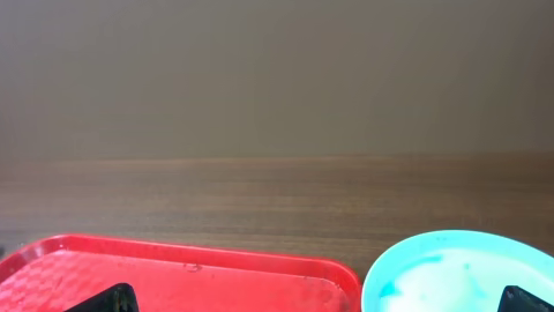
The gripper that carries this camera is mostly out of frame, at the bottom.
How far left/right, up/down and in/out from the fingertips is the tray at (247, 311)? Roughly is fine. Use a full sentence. I'd say 3 inches to the left, 7 inches down and 7 inches forward.
